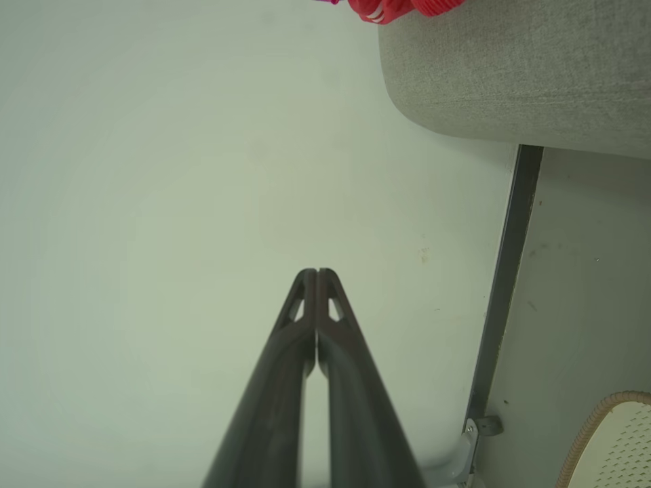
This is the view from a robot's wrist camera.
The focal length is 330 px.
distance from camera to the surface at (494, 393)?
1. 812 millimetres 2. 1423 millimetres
1
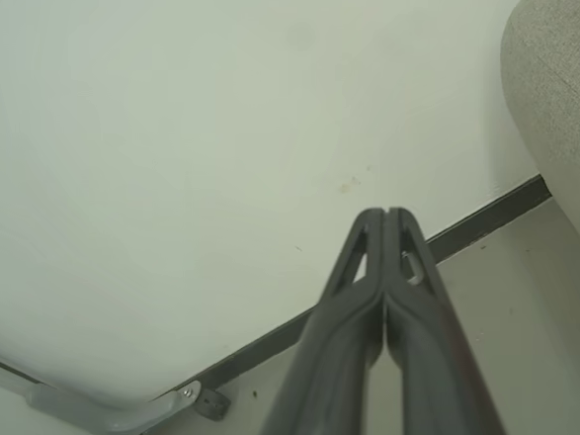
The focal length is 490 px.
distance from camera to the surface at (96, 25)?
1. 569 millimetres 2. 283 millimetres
1
